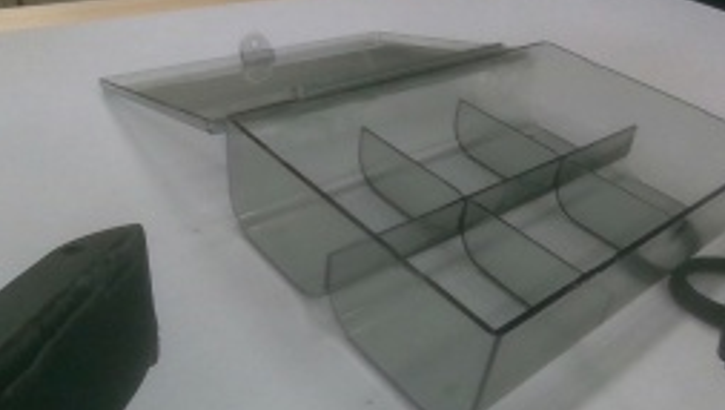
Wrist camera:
Which one is more distant from the lens: point (176, 279) or point (694, 50)? -> Point (694, 50)
How much more distant from the viewpoint is point (654, 44) than point (608, 141)? -> 0.201m
depth of point (202, 362) -> 0.183m
Checking: how far is point (376, 216) from my camera right now? -> 0.247m
Report the depth value at point (442, 1). -> 0.503m
Length of the straight line joining point (694, 50) and point (654, 44)? -> 0.031m
Estimate how far point (608, 141) lies from point (176, 279) in the physical scene. -> 0.192m
